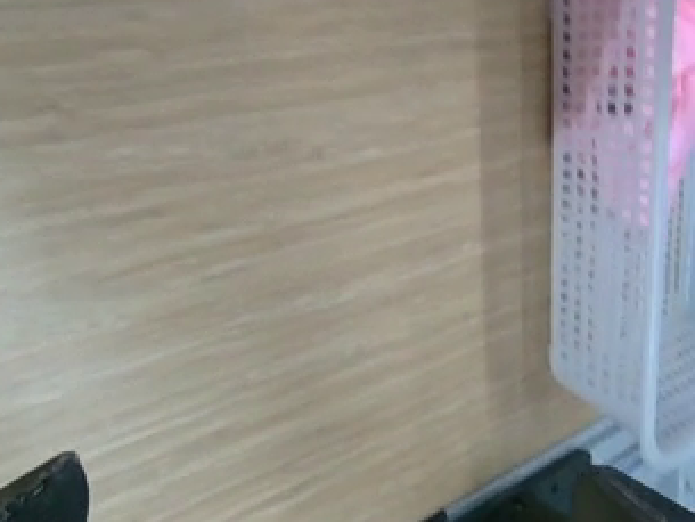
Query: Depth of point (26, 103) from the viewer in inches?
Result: 14.6 in
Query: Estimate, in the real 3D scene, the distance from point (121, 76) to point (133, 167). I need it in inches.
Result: 1.5 in
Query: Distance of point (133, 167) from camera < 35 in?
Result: Yep
